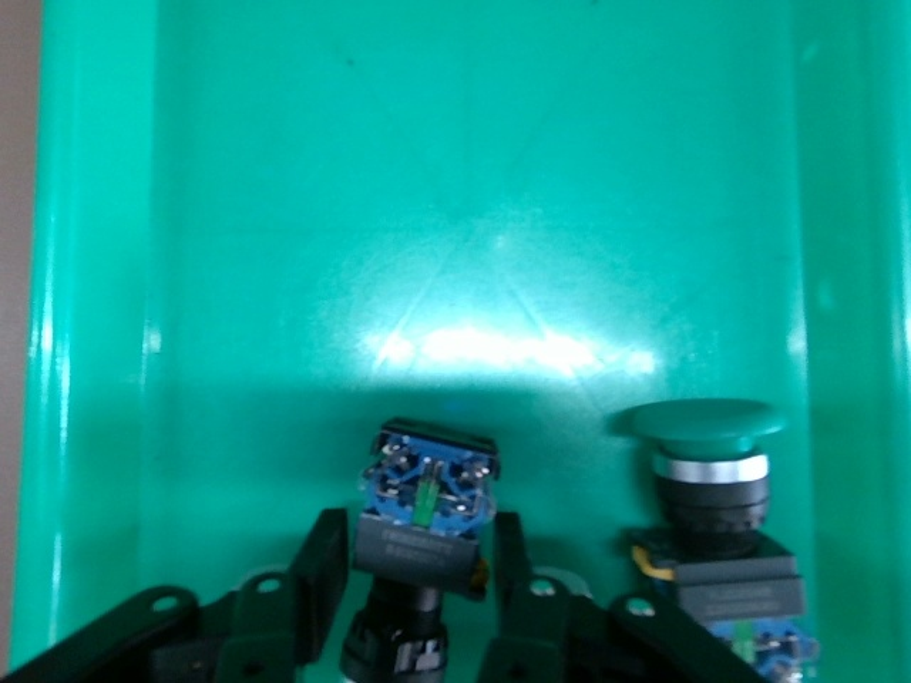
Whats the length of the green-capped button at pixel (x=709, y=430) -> ~4.2 cm
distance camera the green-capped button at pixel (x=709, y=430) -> ~14.9 cm
